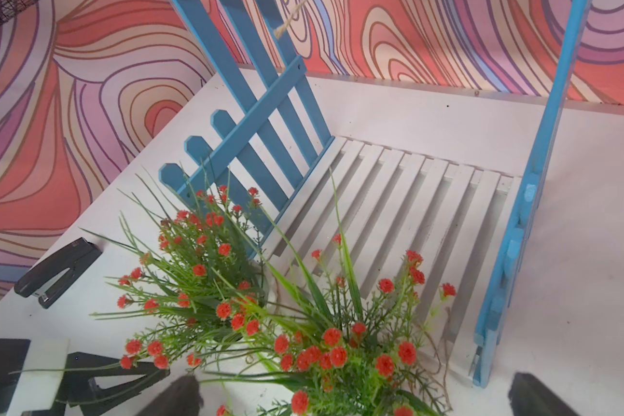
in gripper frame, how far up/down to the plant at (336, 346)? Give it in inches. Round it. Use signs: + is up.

-2

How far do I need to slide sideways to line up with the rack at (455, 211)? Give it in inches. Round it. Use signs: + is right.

4

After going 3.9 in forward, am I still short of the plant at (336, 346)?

no

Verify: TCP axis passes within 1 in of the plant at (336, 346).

no

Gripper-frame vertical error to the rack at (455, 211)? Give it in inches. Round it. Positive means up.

-4

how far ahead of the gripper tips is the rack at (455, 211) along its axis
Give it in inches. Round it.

11

